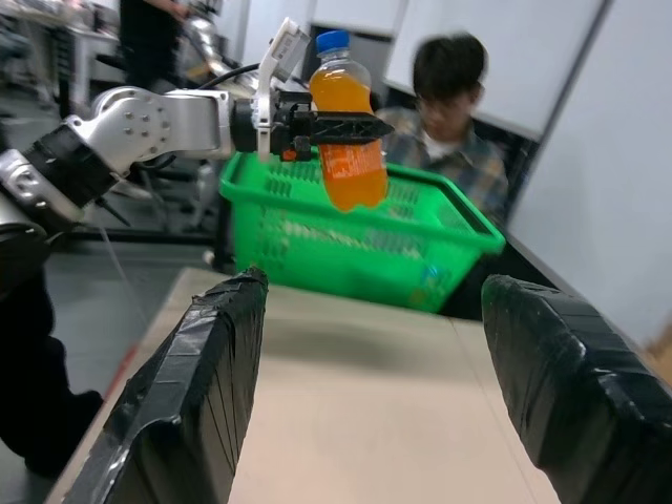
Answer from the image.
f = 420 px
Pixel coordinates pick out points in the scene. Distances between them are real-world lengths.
Point x=481, y=69 lies at a distance from point x=223, y=135 of about 88 cm.
From where the picture was taken, point x=365, y=146 is about 38 cm away.
Measured in 3D, the distance from point x=201, y=330 to point x=311, y=140 is 32 cm.
The camera is separated from point x=223, y=135 by 37 cm.
